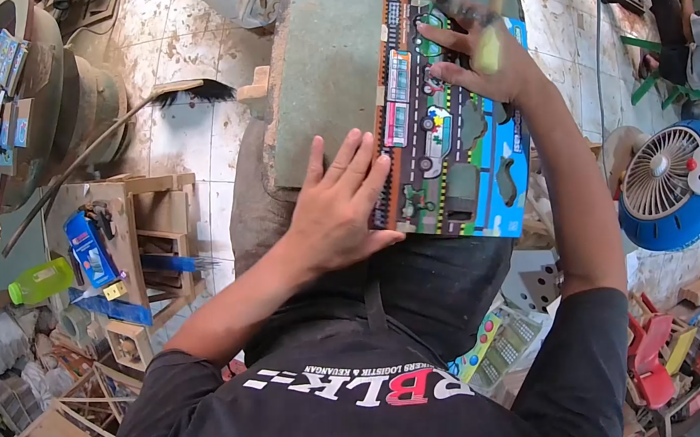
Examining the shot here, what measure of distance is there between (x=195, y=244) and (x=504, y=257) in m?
1.086

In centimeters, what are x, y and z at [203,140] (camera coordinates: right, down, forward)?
(-54.8, -28.0, 103.8)

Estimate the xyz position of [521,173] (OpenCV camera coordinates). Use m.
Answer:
(0.229, -0.057, 0.366)

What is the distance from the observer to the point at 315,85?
1.209ft

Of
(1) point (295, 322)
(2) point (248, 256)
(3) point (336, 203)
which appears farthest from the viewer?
(2) point (248, 256)

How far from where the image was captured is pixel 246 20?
690 millimetres

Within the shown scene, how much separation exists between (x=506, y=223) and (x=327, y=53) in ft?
1.066

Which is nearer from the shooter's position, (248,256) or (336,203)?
(336,203)

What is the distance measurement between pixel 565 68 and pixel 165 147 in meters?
1.677

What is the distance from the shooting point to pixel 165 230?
3.084 ft

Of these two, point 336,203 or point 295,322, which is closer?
point 336,203

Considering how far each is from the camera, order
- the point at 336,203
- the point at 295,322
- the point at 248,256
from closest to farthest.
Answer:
the point at 336,203 < the point at 295,322 < the point at 248,256

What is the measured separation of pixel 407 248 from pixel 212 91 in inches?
37.42

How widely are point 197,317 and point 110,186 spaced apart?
1.593 ft

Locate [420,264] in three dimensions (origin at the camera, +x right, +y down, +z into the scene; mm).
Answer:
(109, 72, 468)

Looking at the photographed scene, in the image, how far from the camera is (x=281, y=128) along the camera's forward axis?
0.378m

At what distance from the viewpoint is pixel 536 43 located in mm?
949

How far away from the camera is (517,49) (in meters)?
0.298

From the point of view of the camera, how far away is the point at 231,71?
984mm

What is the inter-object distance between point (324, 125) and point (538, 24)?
120.2 centimetres

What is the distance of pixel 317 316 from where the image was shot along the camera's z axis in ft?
1.442

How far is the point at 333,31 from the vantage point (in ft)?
1.164
